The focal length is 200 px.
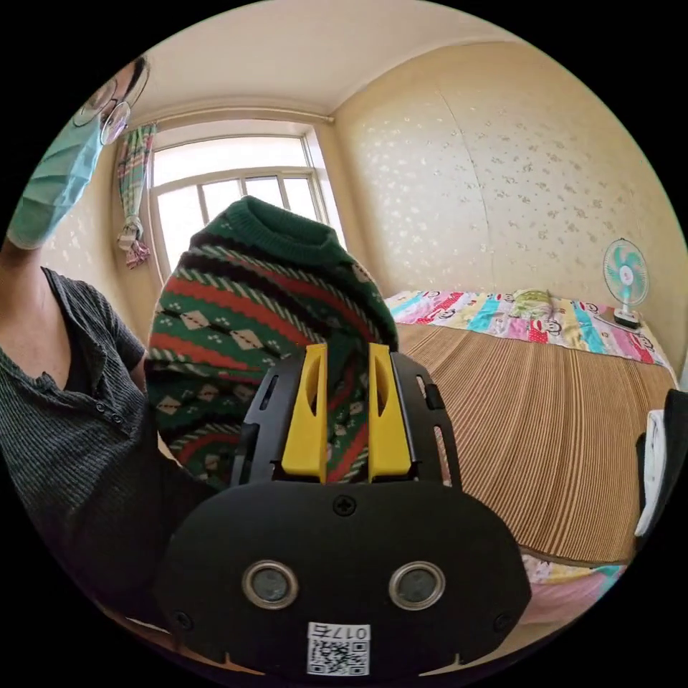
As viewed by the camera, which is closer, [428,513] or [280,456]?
[428,513]

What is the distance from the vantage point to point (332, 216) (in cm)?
196.0

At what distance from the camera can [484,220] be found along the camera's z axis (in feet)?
3.682

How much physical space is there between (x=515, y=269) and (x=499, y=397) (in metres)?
1.268

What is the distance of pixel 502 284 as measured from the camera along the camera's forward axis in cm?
124.0

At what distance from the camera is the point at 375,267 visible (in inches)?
85.78

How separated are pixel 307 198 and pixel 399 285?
150.8 cm

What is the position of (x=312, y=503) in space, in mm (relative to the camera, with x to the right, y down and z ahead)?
(-9, 40, 45)

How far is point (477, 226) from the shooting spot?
119.0 centimetres

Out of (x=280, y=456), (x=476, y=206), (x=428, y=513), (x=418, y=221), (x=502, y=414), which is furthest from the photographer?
(x=418, y=221)

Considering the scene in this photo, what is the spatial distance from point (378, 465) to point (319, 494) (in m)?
0.023

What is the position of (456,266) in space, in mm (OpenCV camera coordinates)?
(965, -750, 1497)

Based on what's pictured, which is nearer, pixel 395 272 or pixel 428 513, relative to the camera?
pixel 428 513

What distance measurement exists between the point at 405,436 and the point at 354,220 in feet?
8.099

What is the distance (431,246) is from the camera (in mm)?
1582

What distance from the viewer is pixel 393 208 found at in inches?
65.61

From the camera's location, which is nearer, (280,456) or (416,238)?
(280,456)

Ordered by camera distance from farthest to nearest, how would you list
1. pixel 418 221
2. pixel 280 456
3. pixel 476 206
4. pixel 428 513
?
pixel 418 221 > pixel 476 206 > pixel 280 456 > pixel 428 513

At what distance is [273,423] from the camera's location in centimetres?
7.2

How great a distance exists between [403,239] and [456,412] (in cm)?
182.3

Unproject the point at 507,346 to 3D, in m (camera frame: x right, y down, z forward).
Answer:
(0.710, -0.027, 0.712)

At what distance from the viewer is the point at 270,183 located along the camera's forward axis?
1674 mm

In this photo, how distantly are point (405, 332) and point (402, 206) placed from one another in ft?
4.568
